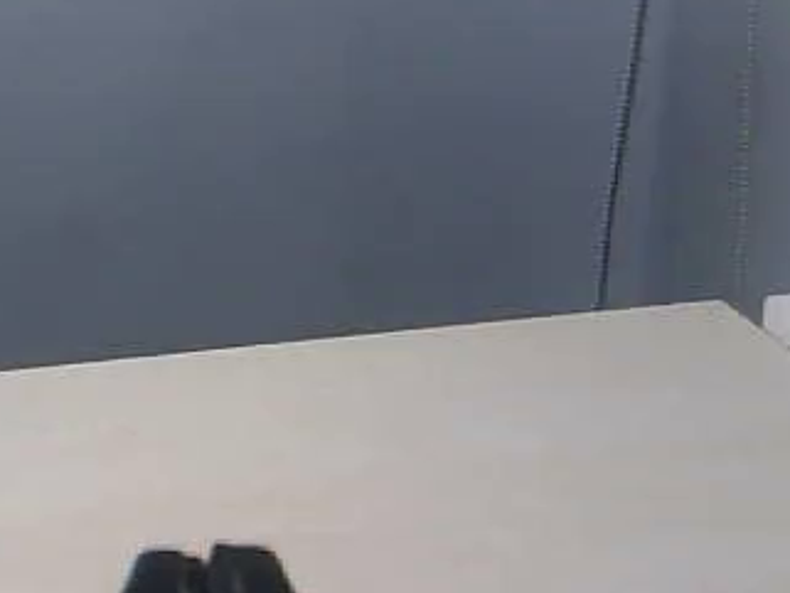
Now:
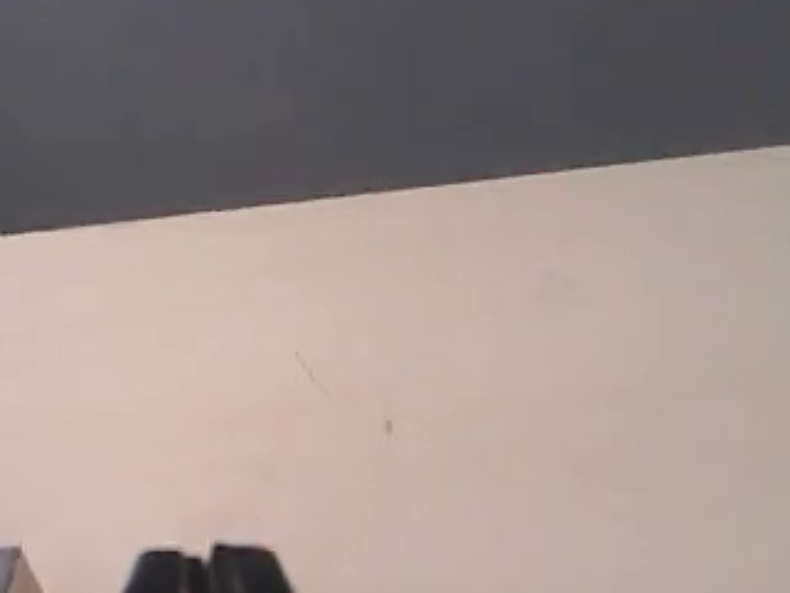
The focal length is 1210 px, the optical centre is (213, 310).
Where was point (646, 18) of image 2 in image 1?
[210, 280]
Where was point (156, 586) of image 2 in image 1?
on the gripper
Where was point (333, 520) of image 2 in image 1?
out of view
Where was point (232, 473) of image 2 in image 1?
out of view
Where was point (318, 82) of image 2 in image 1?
out of view
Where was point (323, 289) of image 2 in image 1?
out of view
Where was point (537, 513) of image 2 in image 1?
out of view
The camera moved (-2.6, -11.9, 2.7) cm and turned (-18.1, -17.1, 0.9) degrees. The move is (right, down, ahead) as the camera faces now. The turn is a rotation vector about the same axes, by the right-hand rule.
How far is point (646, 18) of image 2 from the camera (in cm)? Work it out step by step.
In image 1: (210, 280)
Lens distortion: small
With the camera's turn undone = (210, 280) rotated by (18.1, 17.1, -0.9) degrees = (593, -136)
Shift in y = -136 - 18 = -154 px
Pixels from centre = -136 - 310 = -446 px
Depth = (focal length * move down - pixels from centre * move ahead) / shift = (1210 * (-11.9) - (-446) * 2.7) / (-154) = (-14399 - (-1204.2)) / (-154) = -13194.8 / (-154) = 85.7 cm
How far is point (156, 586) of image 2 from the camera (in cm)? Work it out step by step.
In image 1: it moves with the camera, so can't triangulate
Estimated depth ~ 10.5 cm
